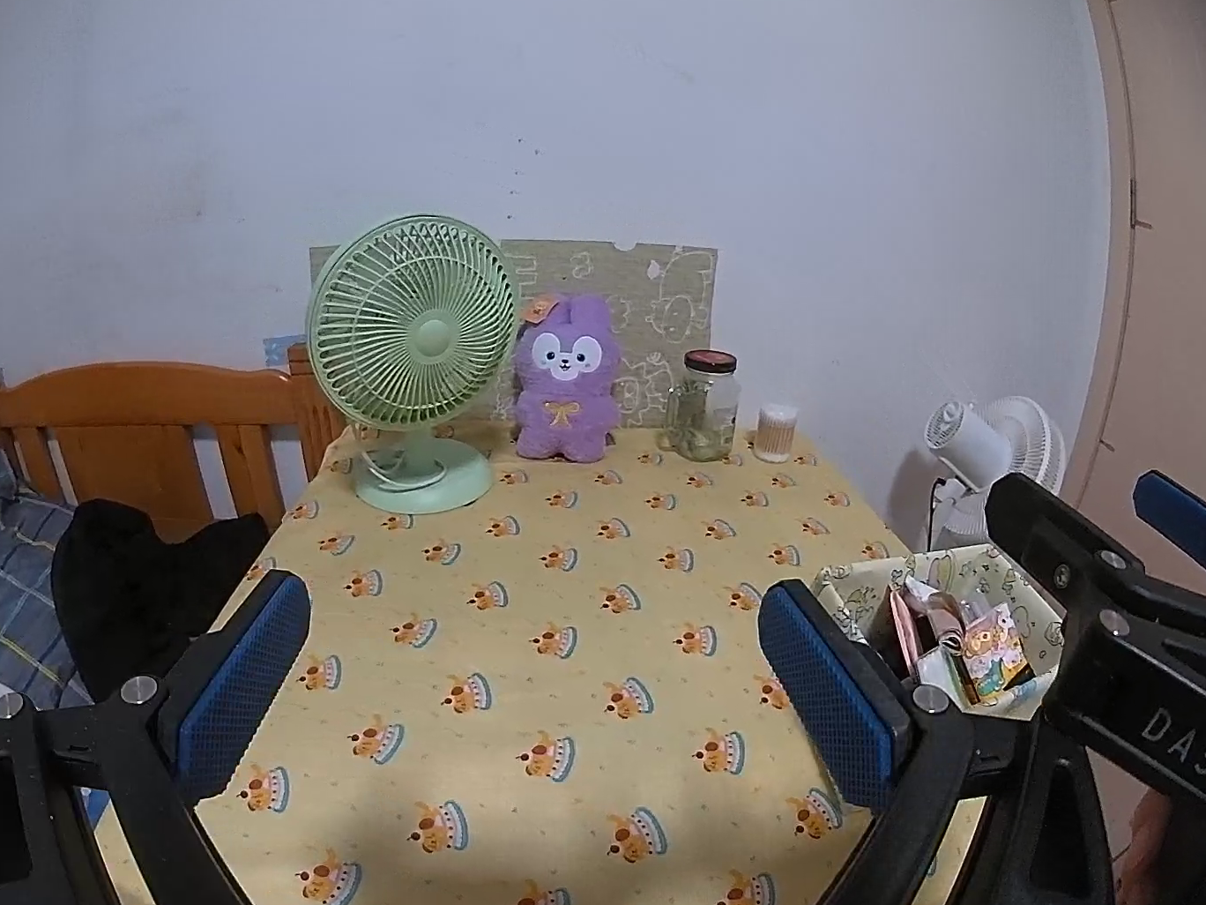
Toward the patterned fabric box at 859,588, the purple plush bunny at 568,381 must move in the image in this vertical direction: down.
Measured against the patterned fabric box at 859,588, the purple plush bunny at 568,381 falls to the left in the image.
Along the camera's depth axis, the purple plush bunny at 568,381 relative to the patterned fabric box at 859,588 is farther.
The side of the image the purple plush bunny at 568,381 must move toward to reach the wooden headboard at 145,421 is the left.
